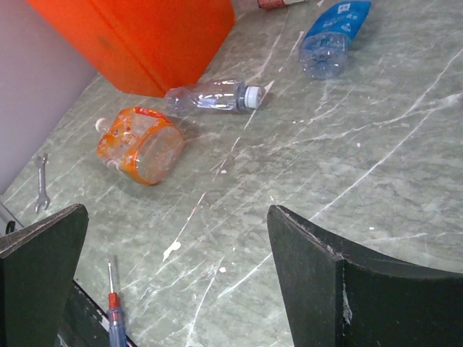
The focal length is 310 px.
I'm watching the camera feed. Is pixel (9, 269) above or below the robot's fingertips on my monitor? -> below
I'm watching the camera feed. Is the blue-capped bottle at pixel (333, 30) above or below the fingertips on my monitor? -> above
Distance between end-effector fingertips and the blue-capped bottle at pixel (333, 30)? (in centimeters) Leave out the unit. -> 42
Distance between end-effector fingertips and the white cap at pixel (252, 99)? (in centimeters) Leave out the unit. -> 35
